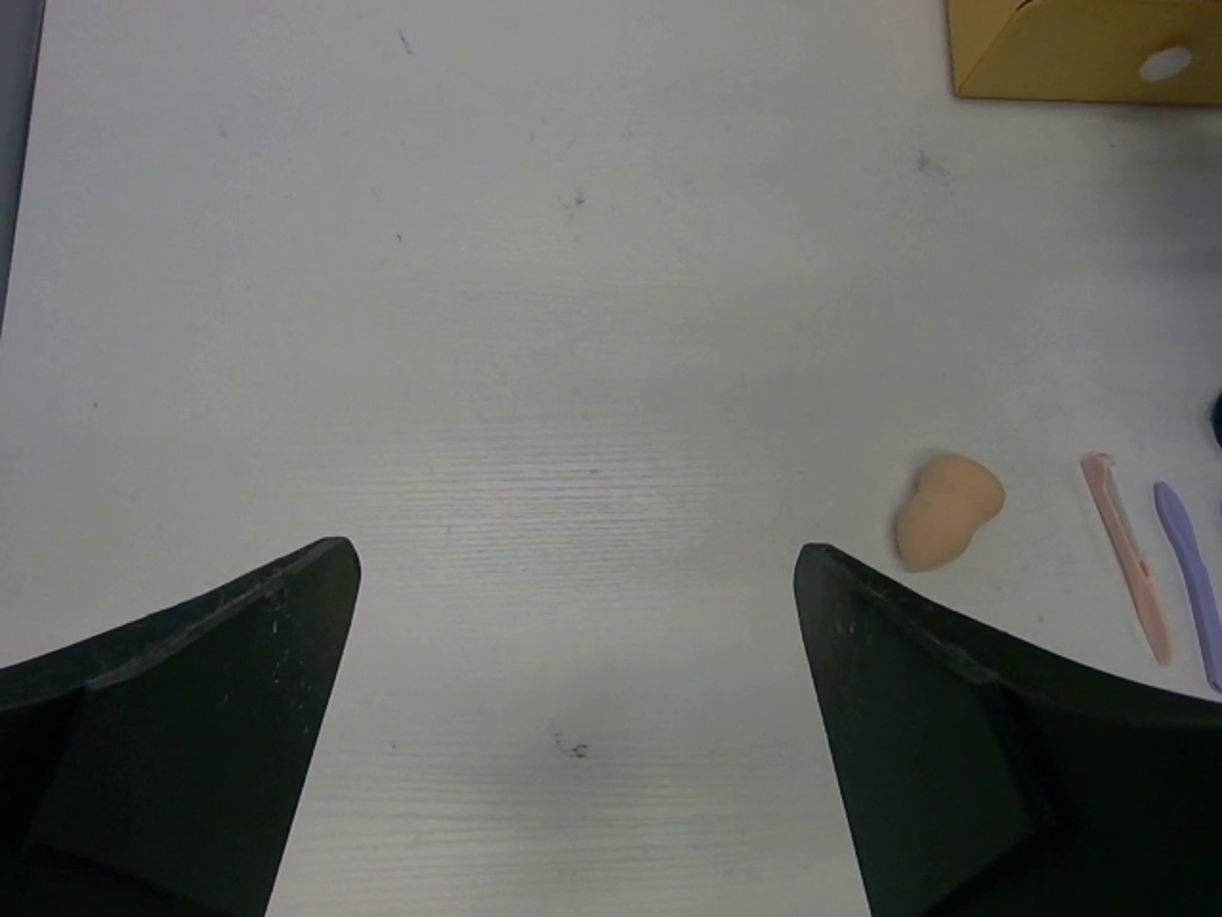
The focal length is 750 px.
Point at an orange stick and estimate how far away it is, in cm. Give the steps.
Location: (1127, 554)
Endpoints: (1092, 453), (1166, 664)
Size in pixels = √((1166 − 1092)² + (664 − 453)²) = 224 px
Physical size ≈ 10.7 cm
Distance = focal length × physical size / size in pixels = 750 × 10.7 / 224 = 35.8 cm
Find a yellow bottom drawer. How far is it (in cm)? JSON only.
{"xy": [1070, 58], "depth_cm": 37.0}
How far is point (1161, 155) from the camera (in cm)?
40.7
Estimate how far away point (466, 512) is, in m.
0.356
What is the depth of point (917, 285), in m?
0.387
